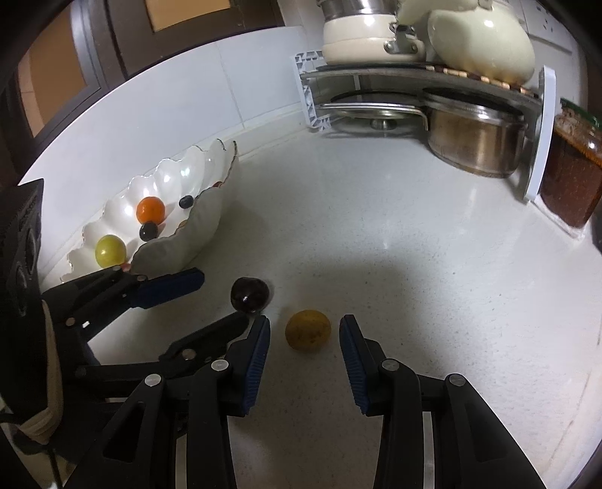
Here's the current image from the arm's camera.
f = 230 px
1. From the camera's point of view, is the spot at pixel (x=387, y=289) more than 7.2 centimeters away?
Yes
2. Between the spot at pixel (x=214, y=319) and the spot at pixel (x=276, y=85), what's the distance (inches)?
About 17.4 inches.
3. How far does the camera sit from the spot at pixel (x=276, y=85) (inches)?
It's about 14.5 inches away.
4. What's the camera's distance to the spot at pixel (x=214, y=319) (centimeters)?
It's 17.1 centimeters away.
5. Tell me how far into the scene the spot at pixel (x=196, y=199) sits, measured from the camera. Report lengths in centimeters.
It's about 16.0 centimeters away.
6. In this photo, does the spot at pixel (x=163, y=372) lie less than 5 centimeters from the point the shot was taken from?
No
